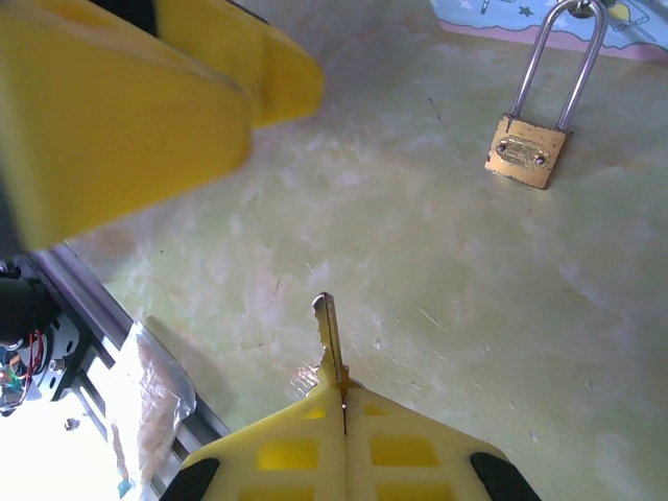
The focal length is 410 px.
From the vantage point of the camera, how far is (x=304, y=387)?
0.750 feet

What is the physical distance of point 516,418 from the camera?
17.2cm

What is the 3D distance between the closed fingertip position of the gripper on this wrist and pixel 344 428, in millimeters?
21

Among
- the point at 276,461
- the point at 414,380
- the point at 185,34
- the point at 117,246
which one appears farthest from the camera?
the point at 117,246

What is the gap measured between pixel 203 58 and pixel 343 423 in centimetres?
11.9

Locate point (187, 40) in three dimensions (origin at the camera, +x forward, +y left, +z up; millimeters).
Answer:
(128, 48, 67)

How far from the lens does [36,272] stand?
1.299 feet

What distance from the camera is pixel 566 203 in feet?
0.59

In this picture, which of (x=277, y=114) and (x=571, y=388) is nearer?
(x=277, y=114)

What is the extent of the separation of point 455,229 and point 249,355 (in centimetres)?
14.6

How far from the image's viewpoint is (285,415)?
0.08 m

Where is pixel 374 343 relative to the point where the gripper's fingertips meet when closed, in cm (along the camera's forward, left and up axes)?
(12.0, -1.8, -1.2)

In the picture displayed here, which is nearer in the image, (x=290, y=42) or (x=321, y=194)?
(x=290, y=42)

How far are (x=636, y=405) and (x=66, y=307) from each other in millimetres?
421

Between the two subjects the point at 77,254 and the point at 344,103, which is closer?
the point at 344,103

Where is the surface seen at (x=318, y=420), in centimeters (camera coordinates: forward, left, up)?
(7.6, 0.3, -3.2)

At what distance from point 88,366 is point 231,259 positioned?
0.588 feet

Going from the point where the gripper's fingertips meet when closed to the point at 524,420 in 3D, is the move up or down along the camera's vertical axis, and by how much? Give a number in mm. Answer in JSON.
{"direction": "down", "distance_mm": 35}

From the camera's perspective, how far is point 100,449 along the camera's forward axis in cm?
31.3

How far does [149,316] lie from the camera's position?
12.30 inches

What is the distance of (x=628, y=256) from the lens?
0.535ft

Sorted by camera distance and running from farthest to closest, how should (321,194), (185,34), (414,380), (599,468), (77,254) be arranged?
(77,254) → (321,194) → (414,380) → (599,468) → (185,34)

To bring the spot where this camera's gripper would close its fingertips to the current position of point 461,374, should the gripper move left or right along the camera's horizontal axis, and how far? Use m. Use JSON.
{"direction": "right", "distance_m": 0.056}

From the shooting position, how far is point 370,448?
0.07 metres

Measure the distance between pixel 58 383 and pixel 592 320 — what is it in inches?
15.48

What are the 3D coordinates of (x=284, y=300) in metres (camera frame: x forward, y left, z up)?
(0.249, 0.032, -0.030)

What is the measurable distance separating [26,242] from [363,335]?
173 millimetres
